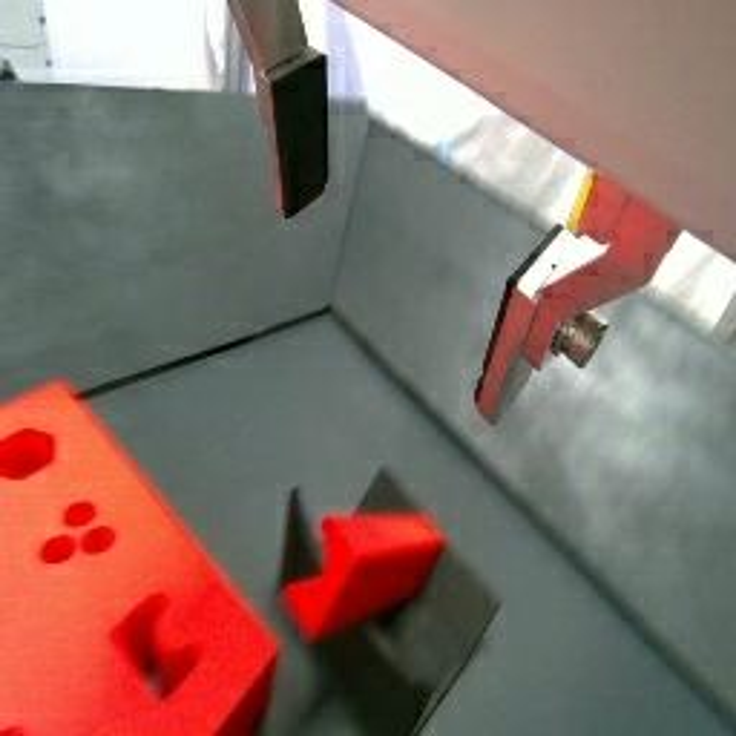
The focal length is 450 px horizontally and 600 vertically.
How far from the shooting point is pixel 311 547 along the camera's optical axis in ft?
0.92

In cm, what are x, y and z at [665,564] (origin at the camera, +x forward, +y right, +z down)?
(37.6, 25.9, 12.3)

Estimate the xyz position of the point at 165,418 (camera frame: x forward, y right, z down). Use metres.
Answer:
(0.402, -0.174, 0.032)

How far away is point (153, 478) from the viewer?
14.17 inches

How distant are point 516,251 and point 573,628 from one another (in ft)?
0.96

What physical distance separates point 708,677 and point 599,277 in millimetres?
369

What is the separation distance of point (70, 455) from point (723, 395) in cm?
52.4

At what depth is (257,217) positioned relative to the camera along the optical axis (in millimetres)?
511

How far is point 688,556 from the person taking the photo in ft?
1.22

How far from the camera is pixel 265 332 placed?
0.52 metres

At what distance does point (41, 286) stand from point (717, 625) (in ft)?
1.93

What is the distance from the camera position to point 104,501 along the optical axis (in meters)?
0.28

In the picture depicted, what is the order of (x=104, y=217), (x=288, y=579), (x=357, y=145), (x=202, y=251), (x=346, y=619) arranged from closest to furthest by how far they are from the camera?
(x=346, y=619) < (x=288, y=579) < (x=104, y=217) < (x=202, y=251) < (x=357, y=145)

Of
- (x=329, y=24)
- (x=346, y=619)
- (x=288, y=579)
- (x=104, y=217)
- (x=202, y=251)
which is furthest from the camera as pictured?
(x=329, y=24)

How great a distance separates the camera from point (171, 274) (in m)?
0.44

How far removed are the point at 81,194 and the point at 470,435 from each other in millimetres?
404

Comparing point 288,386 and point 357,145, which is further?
point 357,145

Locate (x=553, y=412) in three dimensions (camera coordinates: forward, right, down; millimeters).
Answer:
(440, 190, 31)

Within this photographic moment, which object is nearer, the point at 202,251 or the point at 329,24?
the point at 202,251

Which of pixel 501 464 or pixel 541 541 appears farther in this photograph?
pixel 501 464

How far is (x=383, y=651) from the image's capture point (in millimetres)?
249

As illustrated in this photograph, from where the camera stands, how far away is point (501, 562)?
387mm

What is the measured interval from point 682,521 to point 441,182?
37.1 centimetres
